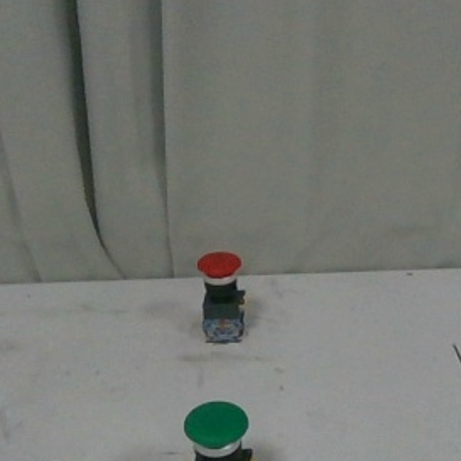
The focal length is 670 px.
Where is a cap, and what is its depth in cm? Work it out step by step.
Pixel: (218, 424)
Edge pixels: (192, 440), (244, 414)
Span in the image = √((244 − 192)² + (440 − 414)²) = 58 px
True span ≈ 3.3 cm
Depth = focal length × true span ÷ span in the image = 670 × 3.3 ÷ 58 = 38.1 cm
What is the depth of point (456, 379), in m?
0.556
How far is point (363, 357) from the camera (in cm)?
58.5
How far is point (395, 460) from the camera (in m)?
0.475
